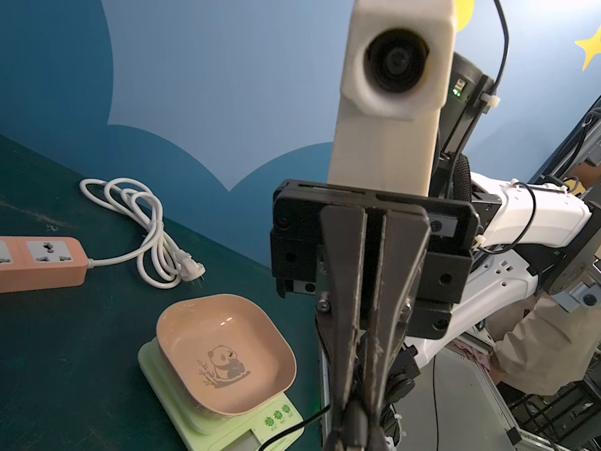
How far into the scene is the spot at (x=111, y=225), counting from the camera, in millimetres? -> About 516 millimetres.
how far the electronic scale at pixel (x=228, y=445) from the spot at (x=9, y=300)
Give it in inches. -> Around 10 inches.
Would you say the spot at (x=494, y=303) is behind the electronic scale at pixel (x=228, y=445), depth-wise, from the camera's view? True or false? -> true
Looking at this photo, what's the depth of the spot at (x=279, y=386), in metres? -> 0.36 metres, roughly.
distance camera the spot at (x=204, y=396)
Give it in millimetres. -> About 334 millimetres.
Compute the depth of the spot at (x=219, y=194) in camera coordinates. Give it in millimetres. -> Estimated at 623 millimetres.
